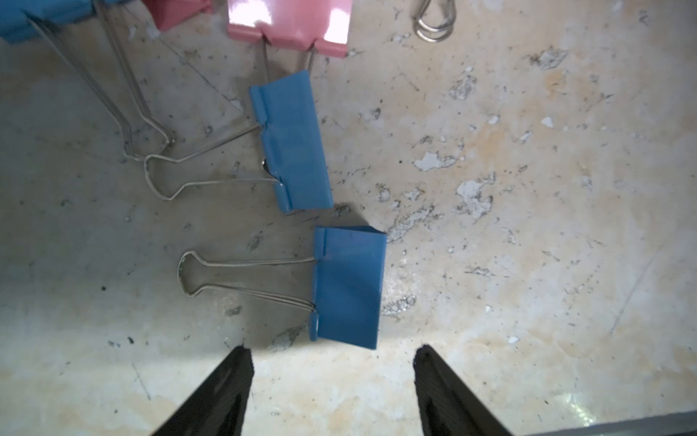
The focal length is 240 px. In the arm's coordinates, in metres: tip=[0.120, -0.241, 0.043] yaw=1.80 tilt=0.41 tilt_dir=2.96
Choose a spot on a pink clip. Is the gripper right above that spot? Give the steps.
Pink clip: pixel (290, 26)
Going straight down, the gripper lands at: (331, 330)
Gap right in the image ≈ -0.016 m
Gap up in the image ≈ 0.125 m
Image right, in the arm's axes = (cos(yaw), sin(yaw)) = (cos(1.80), sin(1.80)) = (-0.227, 0.974)
Image up, in the arm's axes = (-sin(yaw), cos(yaw)) = (-0.974, -0.227)
Move = gap right * image right + gap up * image up = -0.016 * (-0.227, 0.974) + 0.125 * (-0.974, -0.227) = (-0.118, -0.044) m
New position = tip + move = (0.120, -0.241) + (-0.118, -0.044) = (0.002, -0.285) m
Distance to move = sqrt((-0.118)^2 + (-0.044)^2) = 0.126 m
Lined up (within 0.02 m)? 0.126 >= 0.02, so no
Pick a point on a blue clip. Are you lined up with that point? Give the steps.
Blue clip: pixel (347, 287)
Going straight down, the gripper lands at: (331, 330)
Gap right in the image ≈ 0.007 m
Gap up in the image ≈ 0.020 m
Image right, in the arm's axes = (cos(yaw), sin(yaw)) = (cos(1.80), sin(1.80)) = (-0.227, 0.974)
Image up, in the arm's axes = (-sin(yaw), cos(yaw)) = (-0.974, -0.227)
Move = gap right * image right + gap up * image up = 0.007 * (-0.227, 0.974) + 0.020 * (-0.974, -0.227) = (-0.021, 0.002) m
New position = tip + move = (0.120, -0.241) + (-0.021, 0.002) = (0.099, -0.239) m
Distance to move = sqrt((-0.021)^2 + 0.002^2) = 0.021 m
Lined up (within 0.02 m)? 0.021 >= 0.02, so no
